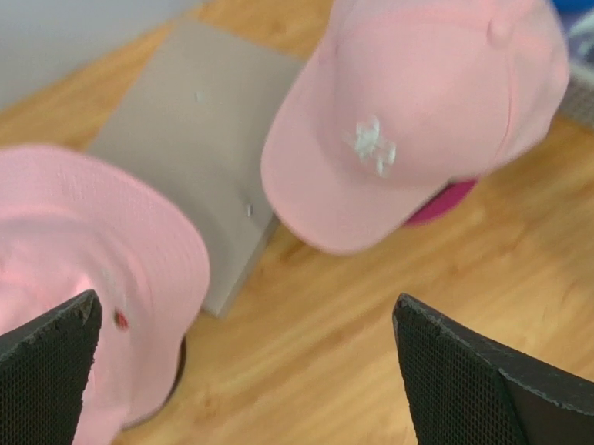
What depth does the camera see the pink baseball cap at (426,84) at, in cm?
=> 32.9
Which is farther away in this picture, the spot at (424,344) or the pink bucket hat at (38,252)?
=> pink bucket hat at (38,252)
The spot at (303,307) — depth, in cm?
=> 50.2
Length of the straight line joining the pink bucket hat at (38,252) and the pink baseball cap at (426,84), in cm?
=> 25.9
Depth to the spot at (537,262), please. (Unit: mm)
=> 526
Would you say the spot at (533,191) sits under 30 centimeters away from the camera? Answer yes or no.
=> no
